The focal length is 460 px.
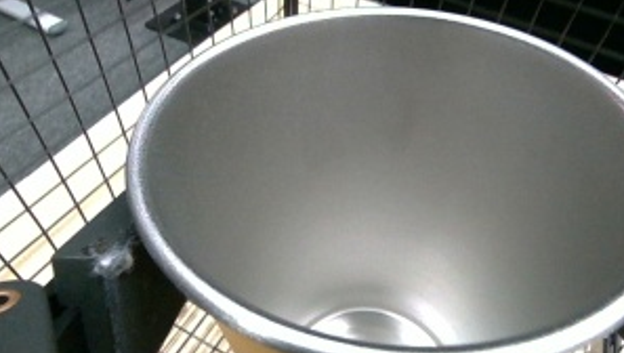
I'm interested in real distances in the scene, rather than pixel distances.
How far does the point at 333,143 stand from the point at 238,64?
31 millimetres

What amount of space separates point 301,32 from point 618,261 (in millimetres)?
64

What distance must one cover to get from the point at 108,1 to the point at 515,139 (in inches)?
74.97

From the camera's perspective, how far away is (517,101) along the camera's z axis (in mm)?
83

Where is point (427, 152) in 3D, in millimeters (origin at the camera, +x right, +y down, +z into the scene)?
(26, -5, 101)

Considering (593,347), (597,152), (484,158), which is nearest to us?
(597,152)

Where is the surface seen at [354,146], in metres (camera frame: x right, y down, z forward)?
(0.010, -0.007, 0.105)

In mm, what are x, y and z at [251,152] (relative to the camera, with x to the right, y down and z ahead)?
(-12, -5, 93)

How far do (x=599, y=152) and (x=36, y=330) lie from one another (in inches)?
3.31

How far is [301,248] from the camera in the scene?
4.88 inches

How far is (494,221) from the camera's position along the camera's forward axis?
0.319 ft

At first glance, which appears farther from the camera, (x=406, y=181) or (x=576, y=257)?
(x=406, y=181)

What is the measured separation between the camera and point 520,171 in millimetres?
88

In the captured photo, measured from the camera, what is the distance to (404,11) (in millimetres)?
85

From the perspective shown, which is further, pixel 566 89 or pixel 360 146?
pixel 360 146

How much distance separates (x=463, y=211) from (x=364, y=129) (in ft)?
0.099

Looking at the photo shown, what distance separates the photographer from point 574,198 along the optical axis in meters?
0.077

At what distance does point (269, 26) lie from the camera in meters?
0.082

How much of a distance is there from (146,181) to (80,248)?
14mm

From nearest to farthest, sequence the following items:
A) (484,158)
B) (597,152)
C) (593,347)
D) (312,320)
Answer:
1. (597,152)
2. (484,158)
3. (312,320)
4. (593,347)

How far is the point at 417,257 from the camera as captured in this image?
0.127 metres

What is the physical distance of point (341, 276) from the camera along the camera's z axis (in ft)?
0.454

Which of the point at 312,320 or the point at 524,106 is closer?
the point at 524,106
